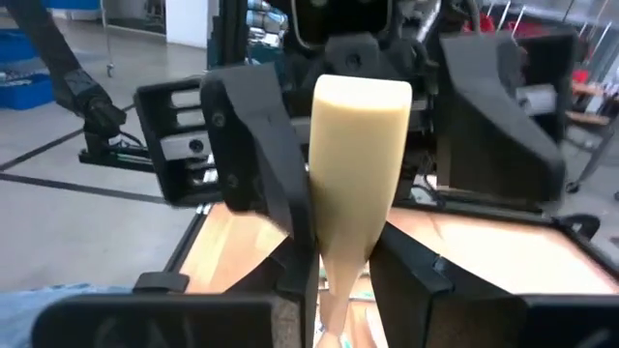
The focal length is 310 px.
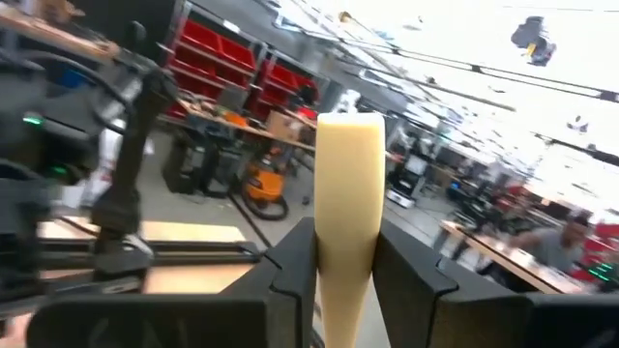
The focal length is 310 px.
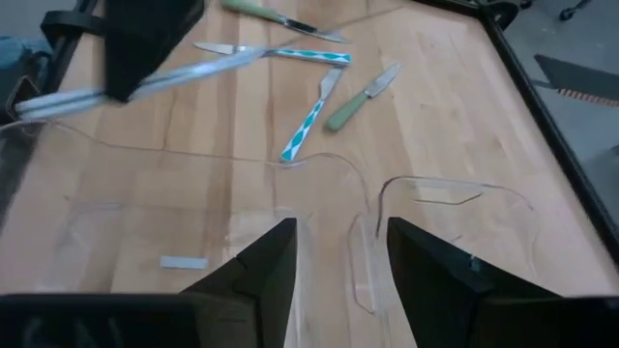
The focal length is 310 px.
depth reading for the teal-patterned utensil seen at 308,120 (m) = 0.40
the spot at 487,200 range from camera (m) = 0.43
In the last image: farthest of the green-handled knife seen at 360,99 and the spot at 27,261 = green-handled knife seen at 360,99
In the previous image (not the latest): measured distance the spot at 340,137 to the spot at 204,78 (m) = 4.74
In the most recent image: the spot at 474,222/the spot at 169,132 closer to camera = spot at 169,132
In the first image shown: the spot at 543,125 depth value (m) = 0.14
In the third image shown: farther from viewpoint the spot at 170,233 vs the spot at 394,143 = spot at 394,143
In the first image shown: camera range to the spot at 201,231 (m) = 0.49
